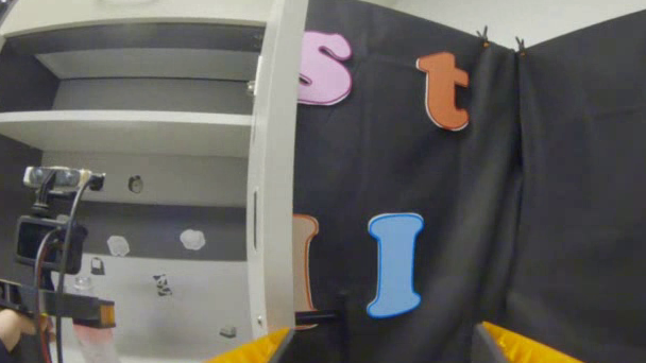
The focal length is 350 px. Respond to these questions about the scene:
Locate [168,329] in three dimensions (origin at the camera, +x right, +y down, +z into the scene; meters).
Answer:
(-0.315, 0.319, 0.557)

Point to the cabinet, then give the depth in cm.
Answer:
(123, 119), 36.1 cm

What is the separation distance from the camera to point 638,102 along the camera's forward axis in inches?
20.33

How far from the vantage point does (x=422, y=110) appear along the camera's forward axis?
33.44 inches

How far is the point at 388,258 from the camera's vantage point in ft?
2.60

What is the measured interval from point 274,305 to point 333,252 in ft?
2.06

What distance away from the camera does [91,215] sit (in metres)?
0.55

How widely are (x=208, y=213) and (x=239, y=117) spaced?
28.7cm

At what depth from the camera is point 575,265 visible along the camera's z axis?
61.2 centimetres

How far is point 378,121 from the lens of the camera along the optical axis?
832 mm

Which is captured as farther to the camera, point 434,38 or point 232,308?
point 434,38

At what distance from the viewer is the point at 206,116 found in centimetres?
38.7

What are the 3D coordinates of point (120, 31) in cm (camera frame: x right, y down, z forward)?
(-31.5, -25.1, 39.6)

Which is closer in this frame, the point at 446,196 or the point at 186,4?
the point at 186,4

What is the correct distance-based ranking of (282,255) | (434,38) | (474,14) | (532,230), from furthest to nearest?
(474,14) > (434,38) > (532,230) > (282,255)

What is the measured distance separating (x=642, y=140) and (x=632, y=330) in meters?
0.49

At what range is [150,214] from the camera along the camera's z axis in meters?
0.58

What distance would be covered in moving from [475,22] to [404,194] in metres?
1.25
